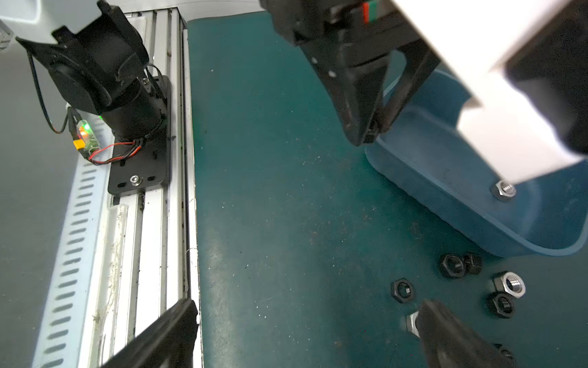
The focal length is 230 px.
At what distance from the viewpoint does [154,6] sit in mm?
501

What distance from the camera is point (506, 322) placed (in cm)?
23.9

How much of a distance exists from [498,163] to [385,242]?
22.2 cm

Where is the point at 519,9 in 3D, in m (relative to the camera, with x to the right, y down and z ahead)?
(0.054, -0.039, 0.053)

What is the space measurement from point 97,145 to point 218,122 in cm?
16.3

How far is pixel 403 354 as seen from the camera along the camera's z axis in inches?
8.96

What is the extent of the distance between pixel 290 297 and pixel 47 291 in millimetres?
255

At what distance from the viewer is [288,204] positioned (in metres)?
0.303

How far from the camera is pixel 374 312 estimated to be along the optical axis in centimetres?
24.5

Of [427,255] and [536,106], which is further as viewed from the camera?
[427,255]

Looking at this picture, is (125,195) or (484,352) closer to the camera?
(484,352)

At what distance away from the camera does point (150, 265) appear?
0.267 meters

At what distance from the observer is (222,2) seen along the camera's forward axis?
0.508m

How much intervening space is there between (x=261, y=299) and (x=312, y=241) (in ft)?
0.269

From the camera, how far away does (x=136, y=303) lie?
0.813 ft

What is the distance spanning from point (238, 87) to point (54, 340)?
0.369 meters

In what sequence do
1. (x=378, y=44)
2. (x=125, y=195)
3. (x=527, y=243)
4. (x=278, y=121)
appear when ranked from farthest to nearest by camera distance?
(x=278, y=121)
(x=125, y=195)
(x=527, y=243)
(x=378, y=44)

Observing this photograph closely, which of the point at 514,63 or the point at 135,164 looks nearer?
the point at 514,63

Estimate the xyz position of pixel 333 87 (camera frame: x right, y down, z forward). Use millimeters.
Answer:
(26, -57, 146)

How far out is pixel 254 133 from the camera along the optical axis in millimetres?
358

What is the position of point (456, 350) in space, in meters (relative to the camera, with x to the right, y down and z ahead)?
(0.051, 0.049, 0.071)

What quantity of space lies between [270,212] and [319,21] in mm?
226

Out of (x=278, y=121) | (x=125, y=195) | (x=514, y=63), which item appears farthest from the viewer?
(x=278, y=121)
